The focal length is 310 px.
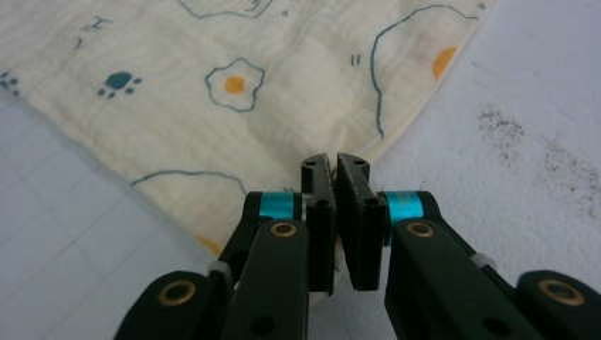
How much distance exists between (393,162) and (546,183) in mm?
56

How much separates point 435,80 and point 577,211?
72mm

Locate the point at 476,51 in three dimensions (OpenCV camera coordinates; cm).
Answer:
(8.2, -5.5, 14.2)

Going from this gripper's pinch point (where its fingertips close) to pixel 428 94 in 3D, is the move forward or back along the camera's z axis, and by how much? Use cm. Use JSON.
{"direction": "forward", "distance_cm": 2.0}

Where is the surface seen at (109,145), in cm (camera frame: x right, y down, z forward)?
(-7.9, -1.0, 12.7)

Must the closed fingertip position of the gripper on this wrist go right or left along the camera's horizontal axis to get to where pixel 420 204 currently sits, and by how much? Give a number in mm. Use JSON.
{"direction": "right", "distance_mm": 22}

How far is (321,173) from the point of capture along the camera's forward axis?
9.1 cm

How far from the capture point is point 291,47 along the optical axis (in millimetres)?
147

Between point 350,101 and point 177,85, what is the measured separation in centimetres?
7.8

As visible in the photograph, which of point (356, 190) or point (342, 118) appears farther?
point (342, 118)

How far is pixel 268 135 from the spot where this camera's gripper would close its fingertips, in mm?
33

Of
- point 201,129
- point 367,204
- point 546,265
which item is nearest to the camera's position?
point 367,204

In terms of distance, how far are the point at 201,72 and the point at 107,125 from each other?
0.153 ft

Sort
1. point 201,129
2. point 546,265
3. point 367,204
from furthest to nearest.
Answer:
point 201,129, point 546,265, point 367,204

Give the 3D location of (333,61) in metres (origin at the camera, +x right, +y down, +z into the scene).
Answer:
(0.016, -0.050, 0.142)

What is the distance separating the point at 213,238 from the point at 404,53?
0.117 m

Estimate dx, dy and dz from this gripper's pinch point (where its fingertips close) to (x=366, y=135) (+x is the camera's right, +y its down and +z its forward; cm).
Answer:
(1.8, -2.0, 1.2)

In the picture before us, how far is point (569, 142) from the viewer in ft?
0.393

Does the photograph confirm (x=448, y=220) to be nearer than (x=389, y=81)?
Yes

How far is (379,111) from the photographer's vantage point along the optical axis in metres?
0.129

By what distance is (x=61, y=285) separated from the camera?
10.3cm

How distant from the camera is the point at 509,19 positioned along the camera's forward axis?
15.0 cm

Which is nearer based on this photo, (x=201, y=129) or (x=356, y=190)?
(x=356, y=190)

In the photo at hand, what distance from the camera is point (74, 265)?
106 millimetres

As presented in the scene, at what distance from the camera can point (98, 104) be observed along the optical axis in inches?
5.39

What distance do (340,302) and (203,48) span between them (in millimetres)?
128

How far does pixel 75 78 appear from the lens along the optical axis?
0.144 meters
